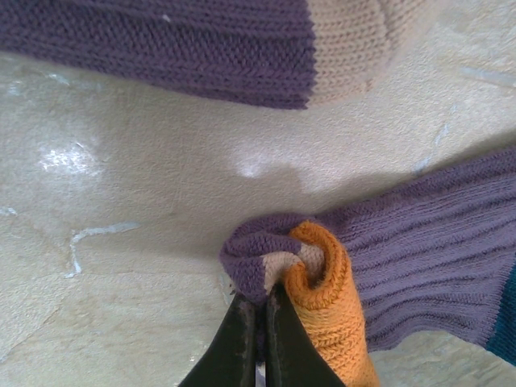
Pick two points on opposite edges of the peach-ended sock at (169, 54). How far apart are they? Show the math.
Physical span ≈ 6.5 cm
Edges: (22, 54), (393, 54)
Span in the image = 393 - 22 = 371 px
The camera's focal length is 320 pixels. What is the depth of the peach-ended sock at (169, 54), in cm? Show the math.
Depth = focal length × physical span / span in the image = 320 × 6.5 / 371 = 5.6 cm
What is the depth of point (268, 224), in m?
0.099
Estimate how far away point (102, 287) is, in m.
0.101
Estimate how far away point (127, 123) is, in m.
0.077
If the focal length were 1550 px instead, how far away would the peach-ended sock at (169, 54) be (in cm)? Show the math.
Depth = focal length × physical span / span in the image = 1550 × 6.5 / 371 = 27.2 cm
